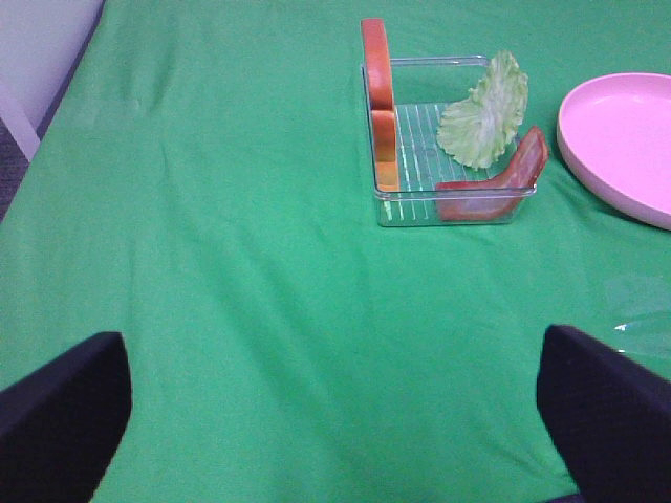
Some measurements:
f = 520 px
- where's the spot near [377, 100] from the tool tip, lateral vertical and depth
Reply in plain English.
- I'd say 1.6 in right, 0.9 in up and 12.6 in forward.
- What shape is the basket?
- The basket is rectangular.
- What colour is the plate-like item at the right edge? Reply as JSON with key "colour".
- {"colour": "pink"}
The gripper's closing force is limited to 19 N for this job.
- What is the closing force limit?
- The closing force limit is 19 N.
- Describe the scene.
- A cloth-covered table holds a basket with a leafy piece, a reddish-brown elongated item and an upright orange-brown strip. A rounded plate or bowl is partly visible at the right edge. Two dark gripper fingers reach in from the bottom corners.
